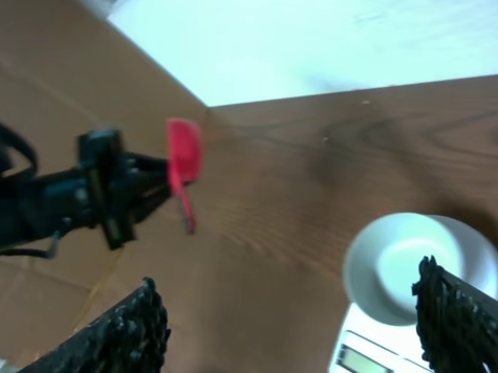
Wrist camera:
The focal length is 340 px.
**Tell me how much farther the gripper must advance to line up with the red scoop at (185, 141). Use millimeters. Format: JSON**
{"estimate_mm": 227}

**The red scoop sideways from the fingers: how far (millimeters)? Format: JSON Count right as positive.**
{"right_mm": -87}

